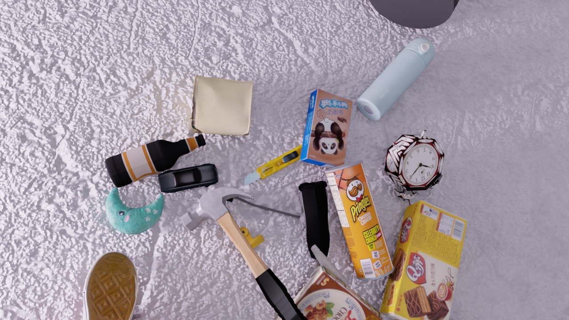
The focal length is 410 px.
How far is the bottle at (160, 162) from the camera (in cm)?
77.2
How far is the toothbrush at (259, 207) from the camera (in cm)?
80.6
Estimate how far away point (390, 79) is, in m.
0.85
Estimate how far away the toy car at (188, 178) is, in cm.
78.5
